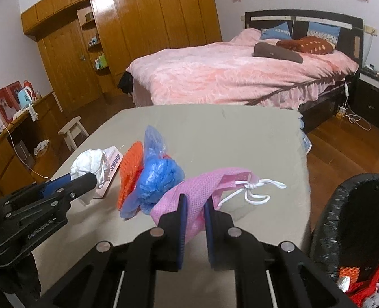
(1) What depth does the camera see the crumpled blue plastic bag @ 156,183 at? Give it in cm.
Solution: 19.9 centimeters.
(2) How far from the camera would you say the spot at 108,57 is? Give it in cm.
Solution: 239.5 centimeters.
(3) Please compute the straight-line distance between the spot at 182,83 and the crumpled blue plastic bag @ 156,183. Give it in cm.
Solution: 54.9 centimeters.
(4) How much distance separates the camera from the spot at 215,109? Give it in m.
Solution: 0.431 meters.
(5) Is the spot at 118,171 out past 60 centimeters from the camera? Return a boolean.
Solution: False
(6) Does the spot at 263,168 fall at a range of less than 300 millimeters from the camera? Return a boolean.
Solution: True
